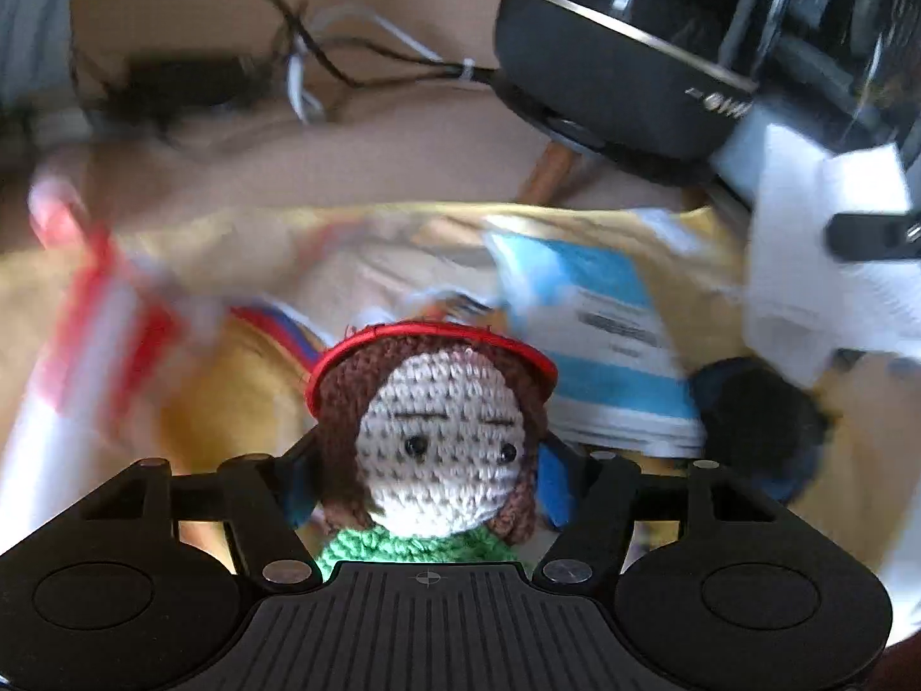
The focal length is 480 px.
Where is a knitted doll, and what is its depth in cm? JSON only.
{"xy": [430, 416], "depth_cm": 11.3}
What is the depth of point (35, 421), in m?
0.117
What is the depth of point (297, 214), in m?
0.263
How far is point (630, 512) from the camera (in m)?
0.073
